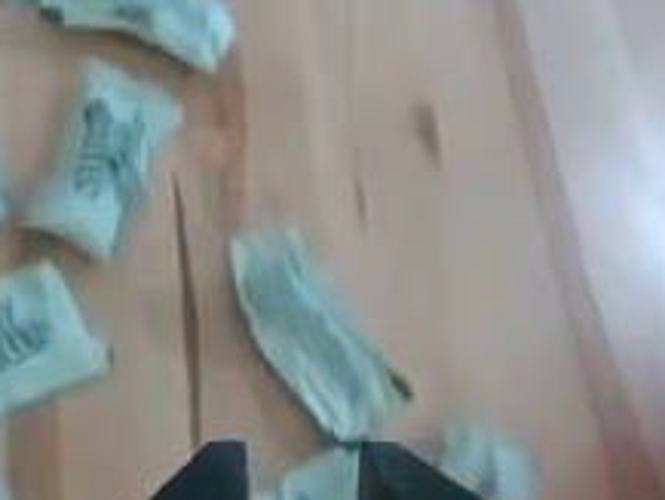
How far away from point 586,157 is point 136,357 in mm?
176

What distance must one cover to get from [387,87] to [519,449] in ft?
0.392

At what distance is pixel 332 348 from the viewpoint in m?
0.254

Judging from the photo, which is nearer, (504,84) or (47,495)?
(47,495)

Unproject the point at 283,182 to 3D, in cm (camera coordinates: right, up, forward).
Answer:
(-1.5, 1.9, 28.3)

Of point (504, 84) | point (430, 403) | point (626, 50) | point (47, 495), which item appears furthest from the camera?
point (626, 50)

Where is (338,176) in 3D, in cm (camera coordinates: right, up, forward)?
(0.1, 2.1, 29.3)

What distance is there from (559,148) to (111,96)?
0.496 feet

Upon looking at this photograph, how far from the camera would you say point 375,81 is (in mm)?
319

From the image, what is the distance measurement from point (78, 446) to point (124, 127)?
0.088 metres

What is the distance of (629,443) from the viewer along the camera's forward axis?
0.951 feet

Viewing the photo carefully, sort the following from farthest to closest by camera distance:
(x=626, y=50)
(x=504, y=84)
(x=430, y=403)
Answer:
1. (x=626, y=50)
2. (x=504, y=84)
3. (x=430, y=403)

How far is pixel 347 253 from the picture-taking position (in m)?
0.281

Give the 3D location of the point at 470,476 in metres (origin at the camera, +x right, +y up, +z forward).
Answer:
(0.034, -0.058, 0.255)

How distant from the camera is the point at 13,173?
24.9 centimetres

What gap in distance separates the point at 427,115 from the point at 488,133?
0.072ft

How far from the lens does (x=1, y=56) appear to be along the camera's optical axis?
0.867 feet

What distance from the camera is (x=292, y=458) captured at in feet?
0.796

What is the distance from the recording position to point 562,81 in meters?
0.357

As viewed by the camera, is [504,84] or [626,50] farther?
[626,50]

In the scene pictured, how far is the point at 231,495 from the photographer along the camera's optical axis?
8.9 cm

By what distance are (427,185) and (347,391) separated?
0.265 feet
